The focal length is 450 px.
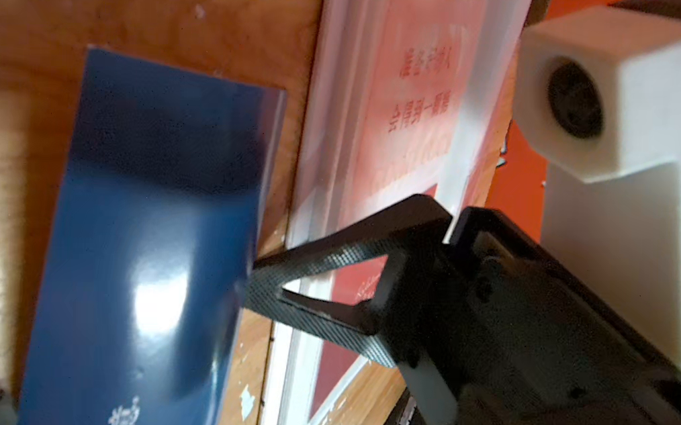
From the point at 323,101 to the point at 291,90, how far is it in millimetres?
20

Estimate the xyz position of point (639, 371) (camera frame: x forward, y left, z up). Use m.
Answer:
(0.150, -0.076, -0.038)

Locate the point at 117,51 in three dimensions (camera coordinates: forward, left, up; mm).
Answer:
(82, 45, 31)

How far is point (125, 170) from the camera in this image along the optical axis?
0.09 meters

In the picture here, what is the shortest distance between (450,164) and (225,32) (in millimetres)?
264

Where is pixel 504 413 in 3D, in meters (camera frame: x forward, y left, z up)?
(0.098, -0.028, -0.034)

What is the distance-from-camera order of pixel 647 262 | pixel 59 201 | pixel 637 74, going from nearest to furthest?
pixel 59 201
pixel 637 74
pixel 647 262

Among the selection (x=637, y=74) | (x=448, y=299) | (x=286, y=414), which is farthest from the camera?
(x=286, y=414)

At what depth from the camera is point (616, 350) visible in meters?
0.15

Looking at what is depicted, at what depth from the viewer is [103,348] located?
97 millimetres

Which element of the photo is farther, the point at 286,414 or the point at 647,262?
the point at 286,414

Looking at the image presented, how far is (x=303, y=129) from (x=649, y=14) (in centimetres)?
10.1

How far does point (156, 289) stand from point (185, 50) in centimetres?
5.4

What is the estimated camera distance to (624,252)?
159 millimetres

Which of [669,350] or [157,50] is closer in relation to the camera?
[157,50]

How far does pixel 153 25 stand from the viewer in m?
0.09

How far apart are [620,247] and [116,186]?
0.479ft

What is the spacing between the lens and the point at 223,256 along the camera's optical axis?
119 millimetres

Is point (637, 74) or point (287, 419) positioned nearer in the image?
point (637, 74)

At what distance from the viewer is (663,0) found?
14.8cm

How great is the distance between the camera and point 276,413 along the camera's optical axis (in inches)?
9.08

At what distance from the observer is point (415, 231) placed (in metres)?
0.19
